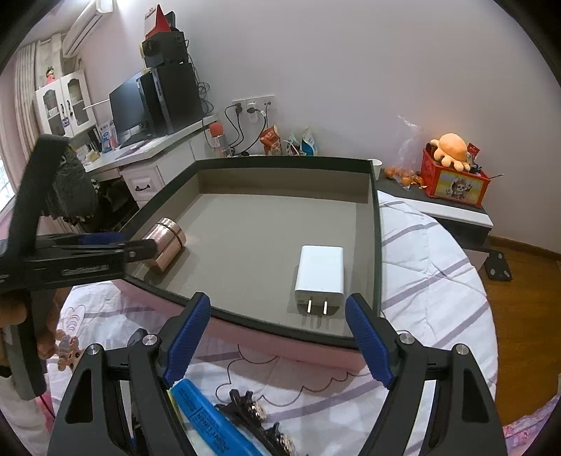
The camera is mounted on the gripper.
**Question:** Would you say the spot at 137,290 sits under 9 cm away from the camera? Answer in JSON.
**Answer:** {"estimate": false}

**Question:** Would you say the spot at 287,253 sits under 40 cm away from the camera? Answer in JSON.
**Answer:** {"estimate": true}

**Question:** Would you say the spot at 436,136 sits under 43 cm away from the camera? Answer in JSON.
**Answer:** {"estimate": false}

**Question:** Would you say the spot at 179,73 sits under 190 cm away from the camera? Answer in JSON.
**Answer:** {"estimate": true}

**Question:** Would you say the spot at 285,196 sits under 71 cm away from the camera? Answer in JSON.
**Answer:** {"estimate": true}

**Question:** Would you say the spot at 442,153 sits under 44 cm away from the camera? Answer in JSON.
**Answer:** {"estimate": false}

